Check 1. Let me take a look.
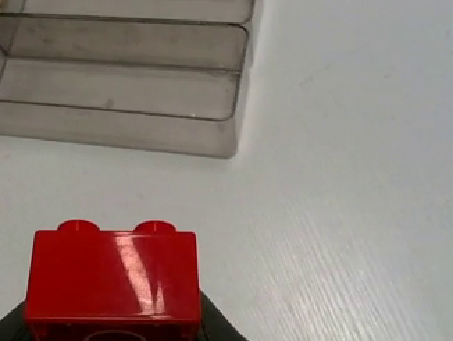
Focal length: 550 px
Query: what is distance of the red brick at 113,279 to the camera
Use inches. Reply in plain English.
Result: Approximately 3.8 in.
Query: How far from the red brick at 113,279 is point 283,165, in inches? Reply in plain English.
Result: Estimated: 13.3 in.
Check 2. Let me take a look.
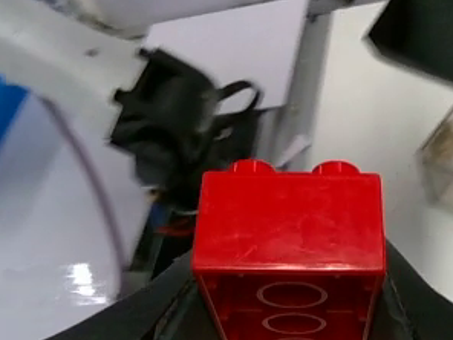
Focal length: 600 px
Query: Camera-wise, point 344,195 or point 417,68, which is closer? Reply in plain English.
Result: Should be point 344,195.
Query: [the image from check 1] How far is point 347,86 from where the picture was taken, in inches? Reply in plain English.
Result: 17.8 in.
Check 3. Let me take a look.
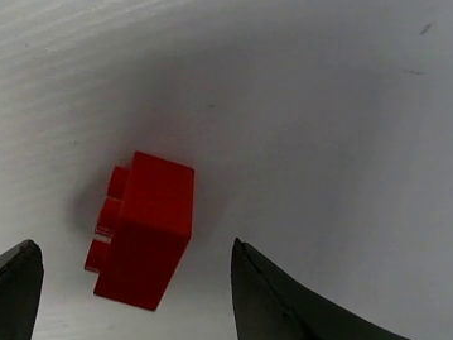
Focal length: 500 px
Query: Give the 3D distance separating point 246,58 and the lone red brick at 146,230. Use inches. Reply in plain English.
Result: About 2.1 in, straight-line.
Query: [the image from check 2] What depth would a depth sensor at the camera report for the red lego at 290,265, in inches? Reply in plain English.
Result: Its depth is about 3.7 in.
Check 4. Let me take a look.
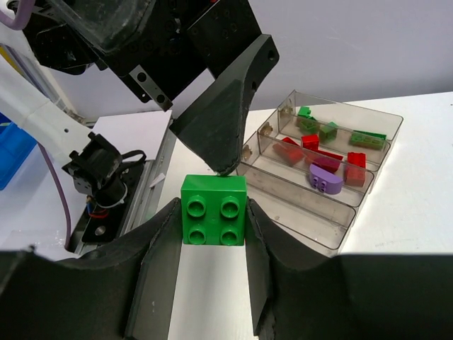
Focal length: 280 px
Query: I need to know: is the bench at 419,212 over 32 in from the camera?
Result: no
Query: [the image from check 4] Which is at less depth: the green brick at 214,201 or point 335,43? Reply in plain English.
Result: The green brick at 214,201 is nearer.
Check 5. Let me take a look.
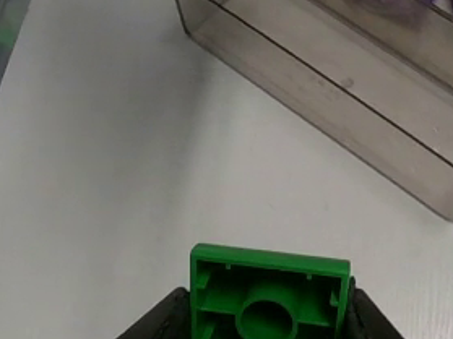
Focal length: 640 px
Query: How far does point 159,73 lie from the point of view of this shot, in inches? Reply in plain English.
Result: Roughly 17.4 in.
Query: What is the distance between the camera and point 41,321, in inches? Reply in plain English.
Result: Close to 14.7 in.
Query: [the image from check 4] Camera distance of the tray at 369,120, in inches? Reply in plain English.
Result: 21.7 in.
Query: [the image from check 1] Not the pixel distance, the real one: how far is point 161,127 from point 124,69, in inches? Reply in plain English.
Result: Straight line: 4.1 in.
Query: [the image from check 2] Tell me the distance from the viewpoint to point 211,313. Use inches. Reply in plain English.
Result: About 4.7 in from the camera.
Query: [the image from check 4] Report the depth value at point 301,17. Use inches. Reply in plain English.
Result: Its depth is about 22.4 in.
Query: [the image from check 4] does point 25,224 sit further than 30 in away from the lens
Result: no
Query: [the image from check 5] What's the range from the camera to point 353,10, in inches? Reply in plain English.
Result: Roughly 16.8 in.
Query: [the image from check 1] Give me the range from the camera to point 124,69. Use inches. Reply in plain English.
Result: About 18.7 in.
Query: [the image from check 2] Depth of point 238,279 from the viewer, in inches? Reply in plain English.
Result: About 3.9 in from the camera.
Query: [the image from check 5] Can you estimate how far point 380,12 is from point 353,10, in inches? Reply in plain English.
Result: ~1.0 in
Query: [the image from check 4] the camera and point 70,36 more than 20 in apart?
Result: no
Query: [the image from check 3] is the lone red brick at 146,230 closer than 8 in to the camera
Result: yes
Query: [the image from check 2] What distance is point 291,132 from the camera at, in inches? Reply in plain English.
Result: I'd estimate 24.0 in.
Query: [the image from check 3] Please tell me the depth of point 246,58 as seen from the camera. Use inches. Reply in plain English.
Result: The camera is 5.3 in from point 246,58.
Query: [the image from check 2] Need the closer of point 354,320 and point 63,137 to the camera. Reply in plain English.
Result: Point 354,320 is closest.
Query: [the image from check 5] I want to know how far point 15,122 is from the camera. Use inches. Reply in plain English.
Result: About 17.2 in.
